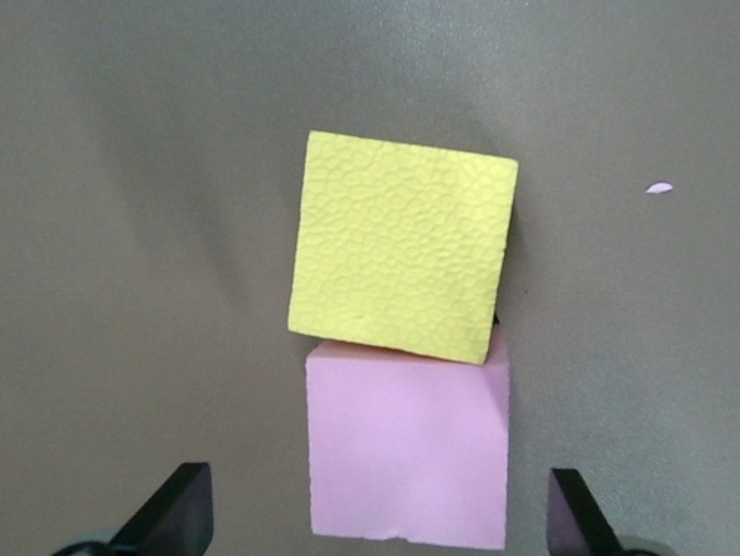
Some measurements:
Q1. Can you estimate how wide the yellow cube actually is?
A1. 2.3 inches.

